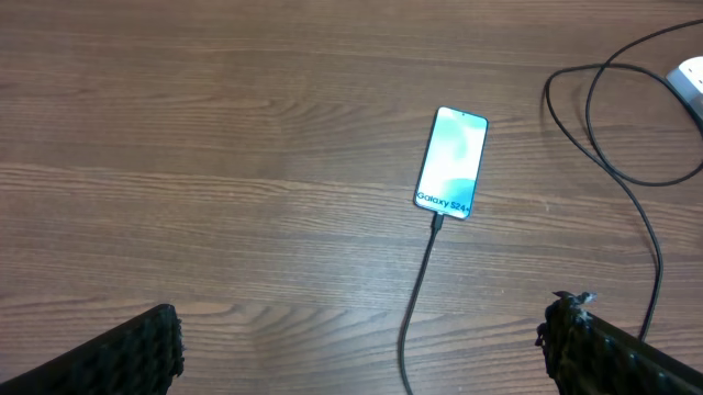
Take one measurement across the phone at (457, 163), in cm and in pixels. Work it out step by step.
Real span ≈ 7.5 cm
Opposite edges: (425, 155), (478, 169)
Span in the image = √((478 − 425)² + (169 − 155)²) = 55 px
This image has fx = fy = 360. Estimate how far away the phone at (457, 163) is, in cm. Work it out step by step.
Distance = focal length × real span ÷ span in the image = 360 × 7.5 ÷ 55 = 49.1 cm
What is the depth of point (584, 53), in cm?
57.3
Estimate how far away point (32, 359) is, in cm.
39.6
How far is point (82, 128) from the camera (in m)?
0.486
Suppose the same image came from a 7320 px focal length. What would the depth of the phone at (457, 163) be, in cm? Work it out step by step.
Distance = focal length × real span ÷ span in the image = 7320 × 7.5 ÷ 55 = 998.2 cm
